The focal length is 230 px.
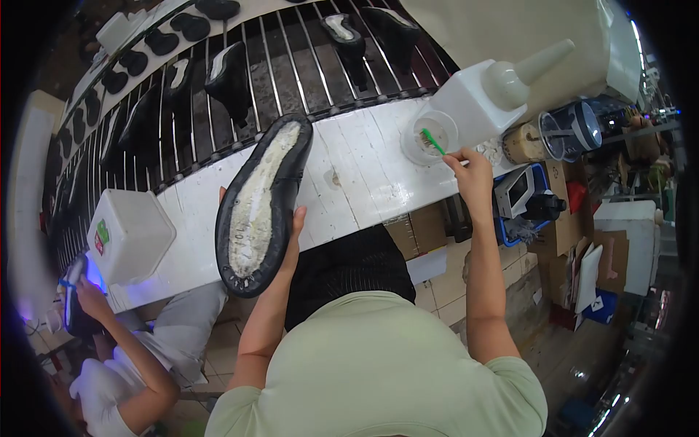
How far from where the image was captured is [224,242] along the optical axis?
0.21m

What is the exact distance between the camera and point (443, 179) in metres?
0.44

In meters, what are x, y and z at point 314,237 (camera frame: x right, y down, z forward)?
(-0.069, 0.033, 0.414)

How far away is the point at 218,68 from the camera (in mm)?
334

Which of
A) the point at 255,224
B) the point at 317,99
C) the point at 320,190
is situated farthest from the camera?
the point at 317,99

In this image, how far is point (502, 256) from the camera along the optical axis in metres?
1.31

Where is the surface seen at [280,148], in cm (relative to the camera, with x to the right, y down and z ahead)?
(-9.0, -8.9, 26.3)

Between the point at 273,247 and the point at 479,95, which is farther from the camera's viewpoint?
the point at 479,95

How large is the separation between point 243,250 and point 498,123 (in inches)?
16.63

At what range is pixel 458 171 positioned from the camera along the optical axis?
1.081 ft

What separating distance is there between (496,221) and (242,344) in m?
0.75

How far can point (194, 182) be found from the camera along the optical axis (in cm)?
38.3

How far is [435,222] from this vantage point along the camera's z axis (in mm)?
974

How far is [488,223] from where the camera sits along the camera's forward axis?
30.4 centimetres

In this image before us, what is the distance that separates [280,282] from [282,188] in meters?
0.14

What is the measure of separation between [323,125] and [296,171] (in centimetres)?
18.8

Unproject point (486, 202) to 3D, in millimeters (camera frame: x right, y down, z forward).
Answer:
(209, -26, 303)

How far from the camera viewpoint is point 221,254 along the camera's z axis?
0.21 meters

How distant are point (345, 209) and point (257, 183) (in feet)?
0.69

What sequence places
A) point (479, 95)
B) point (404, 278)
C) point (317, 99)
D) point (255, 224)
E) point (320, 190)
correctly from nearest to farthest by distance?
1. point (255, 224)
2. point (479, 95)
3. point (320, 190)
4. point (404, 278)
5. point (317, 99)

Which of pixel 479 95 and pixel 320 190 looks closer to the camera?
pixel 479 95

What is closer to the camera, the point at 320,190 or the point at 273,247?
the point at 273,247

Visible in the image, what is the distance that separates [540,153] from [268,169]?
0.58m
